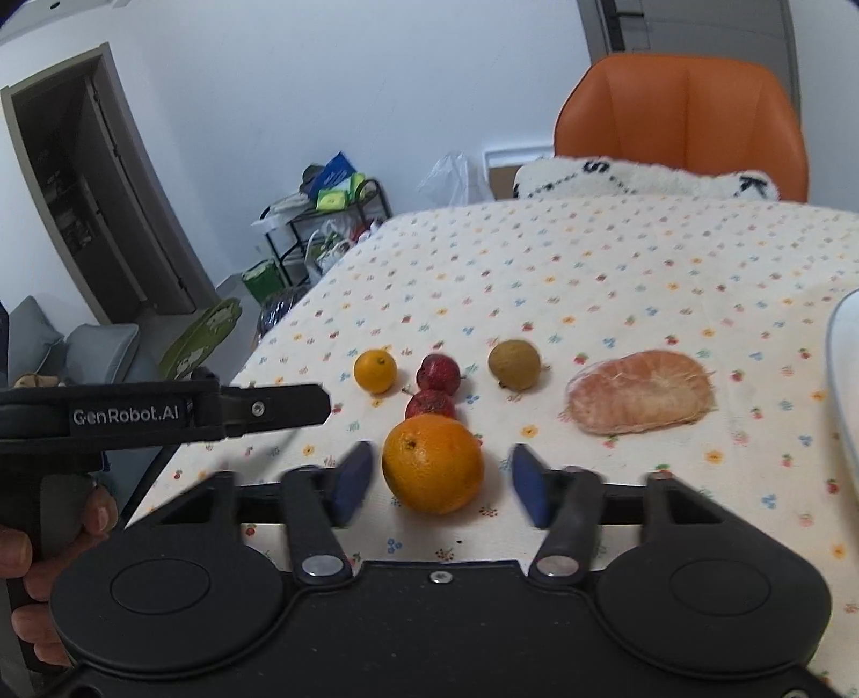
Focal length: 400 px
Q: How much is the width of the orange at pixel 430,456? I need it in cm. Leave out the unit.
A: 4.1
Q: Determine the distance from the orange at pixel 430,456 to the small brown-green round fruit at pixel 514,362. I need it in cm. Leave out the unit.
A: 7.2
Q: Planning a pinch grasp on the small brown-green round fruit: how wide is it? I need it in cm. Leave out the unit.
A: 2.5
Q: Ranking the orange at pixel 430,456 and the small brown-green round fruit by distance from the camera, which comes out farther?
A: small brown-green round fruit
